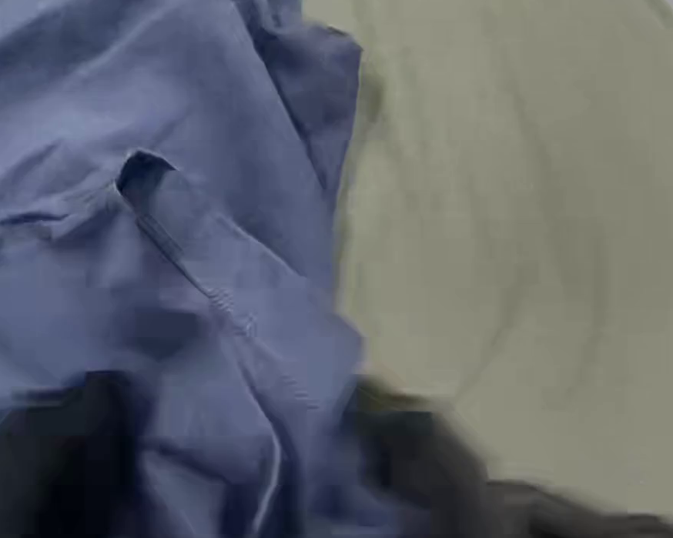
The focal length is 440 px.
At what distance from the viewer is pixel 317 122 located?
0.164m

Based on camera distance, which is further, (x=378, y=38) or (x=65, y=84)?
(x=378, y=38)

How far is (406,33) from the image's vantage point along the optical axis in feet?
0.677

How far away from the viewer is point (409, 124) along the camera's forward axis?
17.4 centimetres

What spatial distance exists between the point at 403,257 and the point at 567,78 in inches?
6.60

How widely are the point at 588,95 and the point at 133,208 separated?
24.9 cm

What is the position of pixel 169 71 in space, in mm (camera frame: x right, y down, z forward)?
(-67, -81, 158)

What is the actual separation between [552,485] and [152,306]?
0.518 feet

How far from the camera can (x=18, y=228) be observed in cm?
16.1

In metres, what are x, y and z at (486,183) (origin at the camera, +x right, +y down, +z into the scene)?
(0.060, -0.032, 0.168)

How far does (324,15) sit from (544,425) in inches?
8.11

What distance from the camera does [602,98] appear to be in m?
0.219

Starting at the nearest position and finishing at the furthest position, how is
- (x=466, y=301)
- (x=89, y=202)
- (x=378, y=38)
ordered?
(x=466, y=301) < (x=89, y=202) < (x=378, y=38)

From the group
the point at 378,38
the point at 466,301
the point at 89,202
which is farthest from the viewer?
the point at 378,38

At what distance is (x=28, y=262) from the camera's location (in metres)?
0.159

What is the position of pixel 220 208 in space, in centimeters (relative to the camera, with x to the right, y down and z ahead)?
(-5.0, -2.6, 18.6)

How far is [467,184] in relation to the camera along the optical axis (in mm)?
166

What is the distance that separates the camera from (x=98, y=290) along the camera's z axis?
0.160 meters

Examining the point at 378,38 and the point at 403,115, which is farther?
the point at 378,38

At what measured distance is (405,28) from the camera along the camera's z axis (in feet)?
0.684

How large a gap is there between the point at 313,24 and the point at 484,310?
15.2 cm

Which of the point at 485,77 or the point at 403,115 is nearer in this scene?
the point at 403,115
